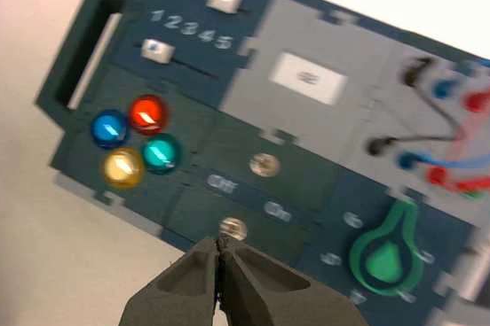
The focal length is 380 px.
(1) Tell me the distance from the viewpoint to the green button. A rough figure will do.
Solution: The green button sits about 29 cm away.
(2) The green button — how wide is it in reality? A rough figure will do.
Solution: I'd put it at 3 cm.
